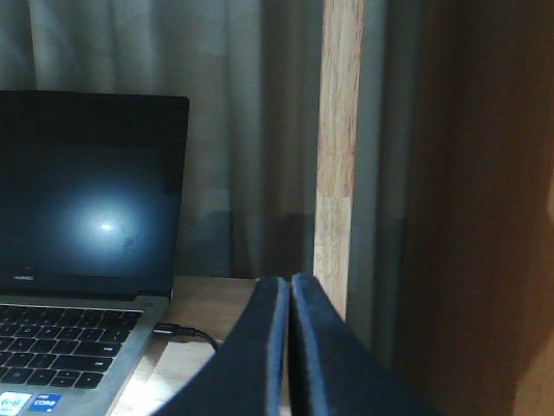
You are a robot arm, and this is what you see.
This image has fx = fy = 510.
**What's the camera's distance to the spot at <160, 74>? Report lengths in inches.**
24.7 inches

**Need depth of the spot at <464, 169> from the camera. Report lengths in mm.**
552 millimetres

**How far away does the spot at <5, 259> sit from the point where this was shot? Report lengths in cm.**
55.2 centimetres

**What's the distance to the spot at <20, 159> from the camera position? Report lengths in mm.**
567 millimetres

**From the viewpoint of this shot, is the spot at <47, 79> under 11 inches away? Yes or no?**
no

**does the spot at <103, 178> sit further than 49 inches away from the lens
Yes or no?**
no

